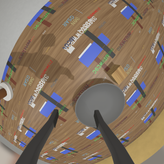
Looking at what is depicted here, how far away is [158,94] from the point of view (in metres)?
0.319

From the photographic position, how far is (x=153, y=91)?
30.8cm

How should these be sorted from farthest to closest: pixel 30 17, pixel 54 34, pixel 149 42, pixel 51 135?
1. pixel 30 17
2. pixel 51 135
3. pixel 149 42
4. pixel 54 34

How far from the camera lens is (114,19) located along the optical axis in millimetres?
217

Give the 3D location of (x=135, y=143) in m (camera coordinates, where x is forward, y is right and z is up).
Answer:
(0.391, 0.423, -0.461)

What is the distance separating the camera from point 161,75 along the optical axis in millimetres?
290

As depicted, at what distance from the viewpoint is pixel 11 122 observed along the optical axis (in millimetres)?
305

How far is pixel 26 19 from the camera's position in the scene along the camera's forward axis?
0.736m

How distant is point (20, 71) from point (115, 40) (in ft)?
1.189

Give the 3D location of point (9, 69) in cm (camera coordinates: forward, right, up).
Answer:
(23.5, -29.8, 5.3)

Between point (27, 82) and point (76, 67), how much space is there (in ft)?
0.640

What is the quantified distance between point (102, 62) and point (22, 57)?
28.5 centimetres

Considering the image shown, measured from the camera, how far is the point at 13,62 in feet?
0.753

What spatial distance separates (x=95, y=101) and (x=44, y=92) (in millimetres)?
187

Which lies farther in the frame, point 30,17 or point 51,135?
point 30,17

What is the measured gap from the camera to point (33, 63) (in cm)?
24.0

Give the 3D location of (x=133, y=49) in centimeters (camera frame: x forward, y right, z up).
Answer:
(25.1, 19.8, 12.3)

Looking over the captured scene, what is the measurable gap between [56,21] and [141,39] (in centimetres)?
33.1

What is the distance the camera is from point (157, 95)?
1.049 feet

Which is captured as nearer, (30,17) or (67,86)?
(67,86)

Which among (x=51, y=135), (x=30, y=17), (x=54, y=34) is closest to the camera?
(x=54, y=34)

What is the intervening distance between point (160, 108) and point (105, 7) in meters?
0.682
